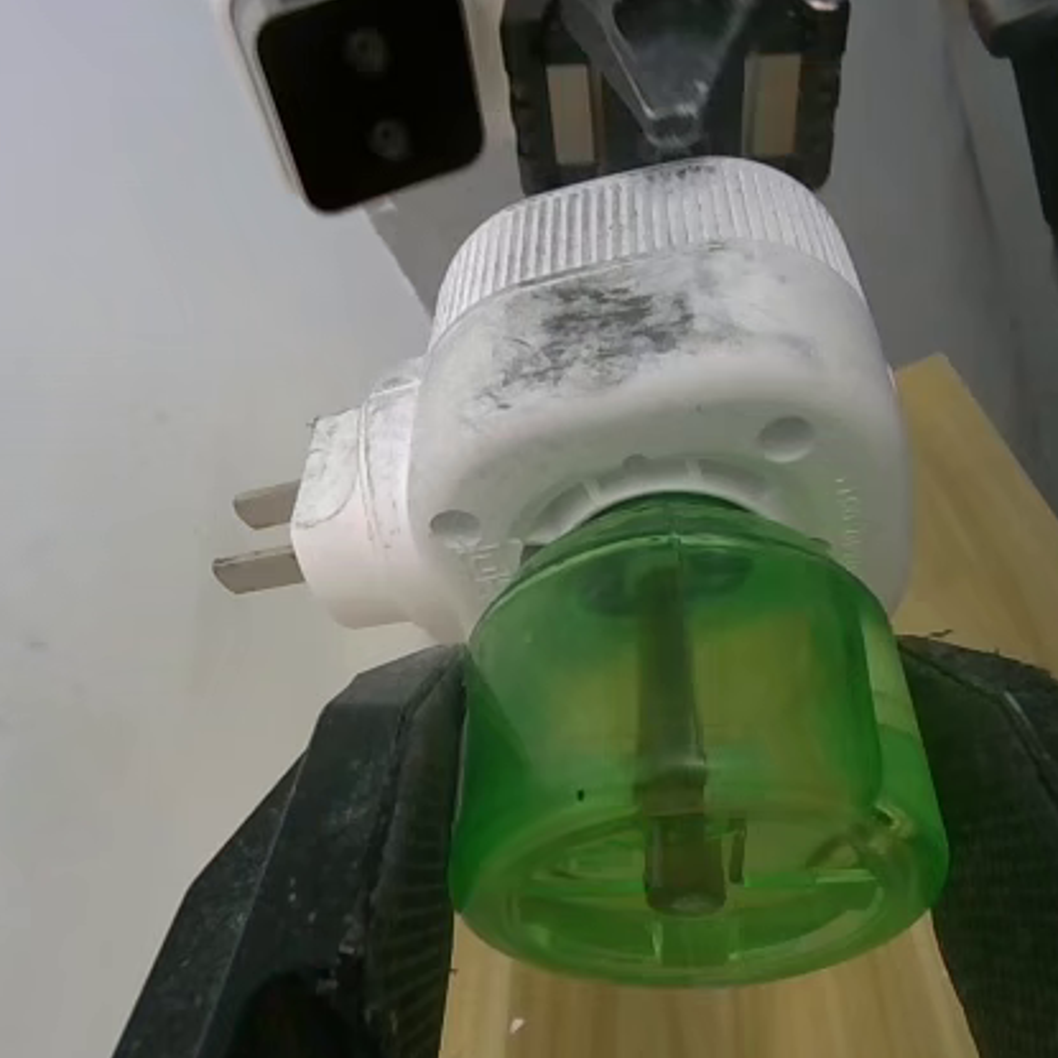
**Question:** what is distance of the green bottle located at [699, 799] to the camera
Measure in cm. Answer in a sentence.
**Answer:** In camera coordinates, the green bottle located at [699, 799] has a depth of 7.1 centimeters.

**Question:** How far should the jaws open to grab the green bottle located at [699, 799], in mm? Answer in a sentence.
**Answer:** The width across the green bottle located at [699, 799] works out to 37 millimeters.

